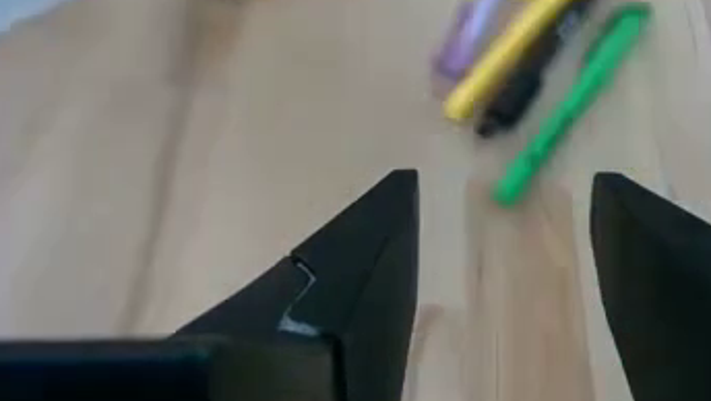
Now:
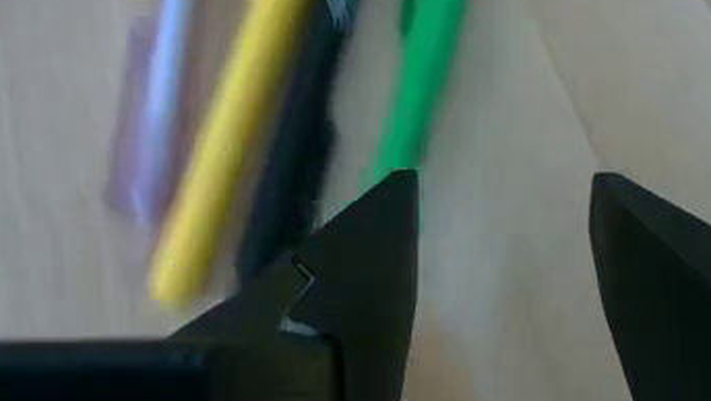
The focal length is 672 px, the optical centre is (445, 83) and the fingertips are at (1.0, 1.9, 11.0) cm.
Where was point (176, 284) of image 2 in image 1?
[459, 109]
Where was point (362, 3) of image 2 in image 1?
[569, 42]
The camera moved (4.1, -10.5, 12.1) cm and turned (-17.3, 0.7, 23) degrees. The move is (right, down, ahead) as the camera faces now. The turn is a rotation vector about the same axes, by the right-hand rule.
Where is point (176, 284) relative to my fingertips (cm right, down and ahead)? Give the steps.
In image 1: (459, 109)
Lens distortion: small
Corrected for the turn = (459, 109) rotated by (17.3, -0.7, -23) degrees = (419, -99)
Disparity in y = -99 - 284 = -383 px
Pixels from centre = -99 - 83 = -182 px
Depth = (focal length * move down - pixels from centre * move ahead) / disparity = (672 * (-10.5) - (-182) * 12.1) / (-383) = (-7056 - (-2202.2)) / (-383) = -4853.8 / (-383) = 12.7 cm
Right of the camera = (x - centre x) * depth / focal length = (176 - 445) * 12.7 / 672 = -5.1 cm
Down from the camera = (y - centre y) * depth / focal length = (284 - 83) * 12.7 / 672 = 3.8 cm
From the fingertips = (right, down, depth) - fingertips = (-5.1, 3.8, 12.7) - (1.0, 1.9, 11.0) = (-6.1, 1.9, 1.7) cm
Between the fingers? no
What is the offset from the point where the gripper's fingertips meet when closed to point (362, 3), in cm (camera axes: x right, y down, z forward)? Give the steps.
In image 1: (569, 42)
Lens distortion: small
Corrected for the turn = (569, 42) rotated by (17.3, -0.7, -23) degrees = (500, -215)
Disparity in y = -215 - 3 = -218 px
Pixels from centre = -215 - 83 = -298 px
Depth = (focal length * move down - pixels from centre * move ahead) / disparity = (672 * (-10.5) - (-298) * 12.1) / (-218) = (-7056 - (-3605.8)) / (-218) = -3450.2 / (-218) = 15.8 cm
Right of the camera = (x - centre x) * depth / focal length = (362 - 445) * 15.8 / 672 = -2.0 cm
Down from the camera = (y - centre y) * depth / focal length = (3 - 83) * 15.8 / 672 = -1.9 cm
From the fingertips = (right, down, depth) - fingertips = (-2.0, -1.9, 15.8) - (1.0, 1.9, 11.0) = (-3.0, -3.8, 4.8) cm
Between the fingers? no
